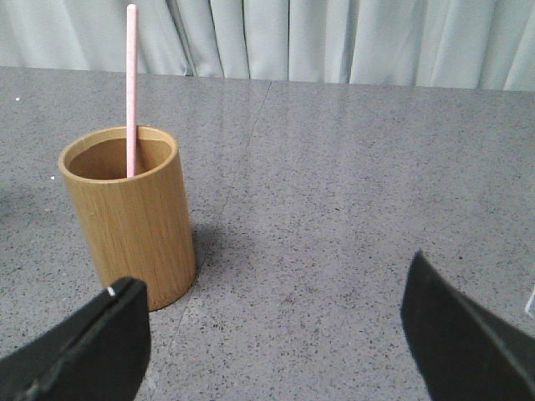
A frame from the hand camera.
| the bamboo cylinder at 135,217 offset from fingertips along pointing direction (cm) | 16.1 |
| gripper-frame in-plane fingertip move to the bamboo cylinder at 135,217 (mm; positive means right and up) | [-94, -46] |
